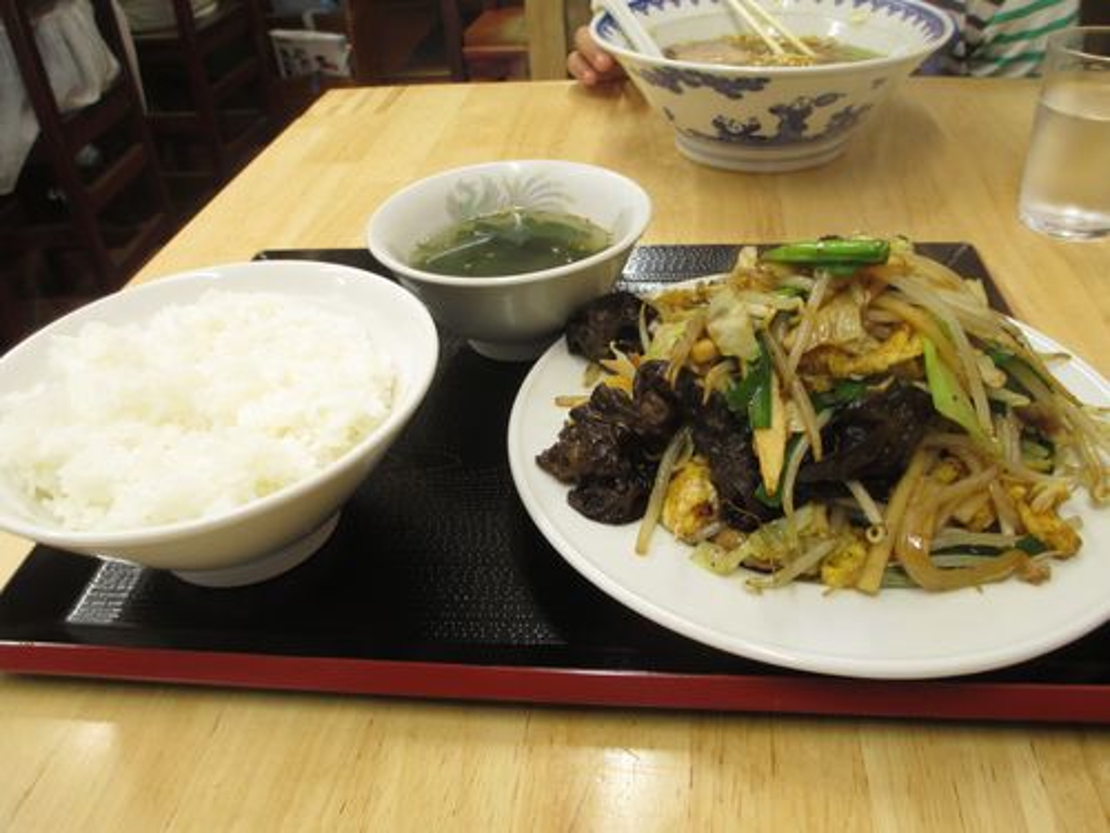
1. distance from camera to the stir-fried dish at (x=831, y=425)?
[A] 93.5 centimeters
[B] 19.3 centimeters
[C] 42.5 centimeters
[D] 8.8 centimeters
[C] 42.5 centimeters
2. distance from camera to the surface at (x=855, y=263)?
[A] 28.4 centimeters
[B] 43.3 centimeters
[B] 43.3 centimeters
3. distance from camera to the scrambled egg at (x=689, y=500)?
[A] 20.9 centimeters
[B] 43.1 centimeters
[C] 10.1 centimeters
[B] 43.1 centimeters
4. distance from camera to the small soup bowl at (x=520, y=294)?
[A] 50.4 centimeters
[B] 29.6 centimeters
[A] 50.4 centimeters
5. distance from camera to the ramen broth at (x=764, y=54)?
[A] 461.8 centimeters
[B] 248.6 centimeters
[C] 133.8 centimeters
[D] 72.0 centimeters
[D] 72.0 centimeters
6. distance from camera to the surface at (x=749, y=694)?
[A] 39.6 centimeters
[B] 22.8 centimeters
[A] 39.6 centimeters
